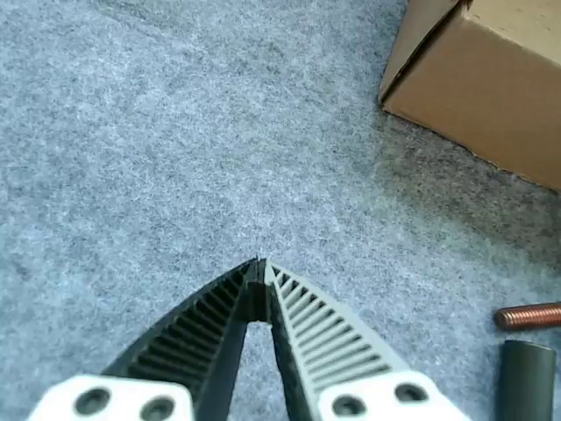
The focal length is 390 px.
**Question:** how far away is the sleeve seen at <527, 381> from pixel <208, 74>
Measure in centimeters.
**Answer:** Roughly 17.7 centimeters.

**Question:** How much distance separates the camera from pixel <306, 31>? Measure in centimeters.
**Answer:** Roughly 19.0 centimeters.

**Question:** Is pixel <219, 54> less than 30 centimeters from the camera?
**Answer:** Yes.

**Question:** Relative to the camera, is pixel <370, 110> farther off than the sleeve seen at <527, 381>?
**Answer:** Yes.

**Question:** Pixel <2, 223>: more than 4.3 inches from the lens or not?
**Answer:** Yes.

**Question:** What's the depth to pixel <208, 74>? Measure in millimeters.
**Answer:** Roughly 174 millimeters.

